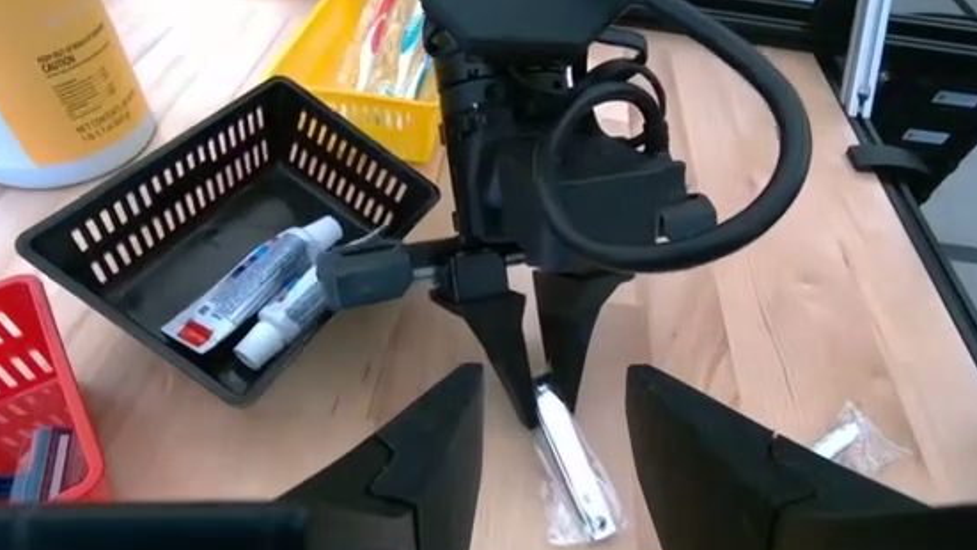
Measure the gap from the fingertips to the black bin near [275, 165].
~29.9 cm.
